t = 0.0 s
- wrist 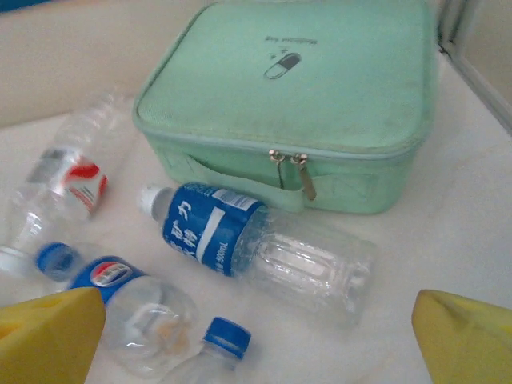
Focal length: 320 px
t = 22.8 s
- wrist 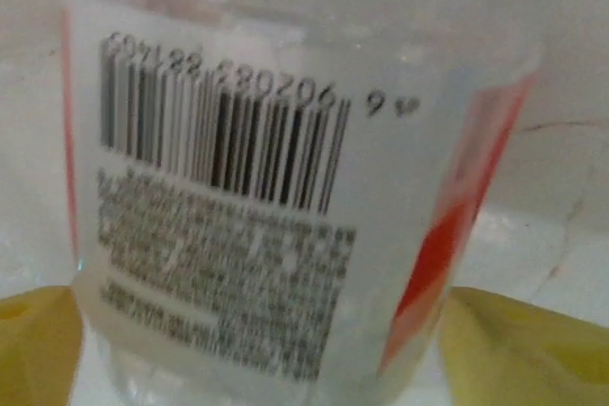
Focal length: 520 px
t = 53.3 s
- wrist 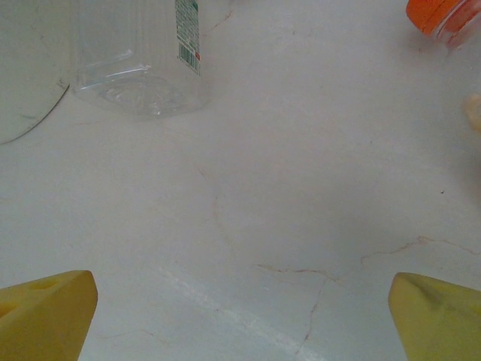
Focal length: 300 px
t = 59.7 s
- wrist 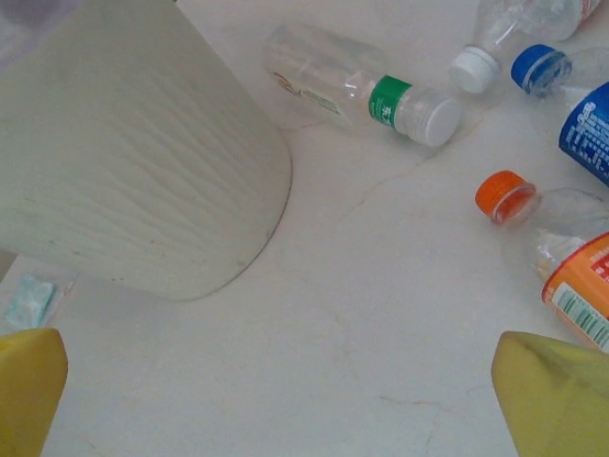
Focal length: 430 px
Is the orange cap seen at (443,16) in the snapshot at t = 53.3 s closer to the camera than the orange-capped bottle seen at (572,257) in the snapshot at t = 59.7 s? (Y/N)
Y
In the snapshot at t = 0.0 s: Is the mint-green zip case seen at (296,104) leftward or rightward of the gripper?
right
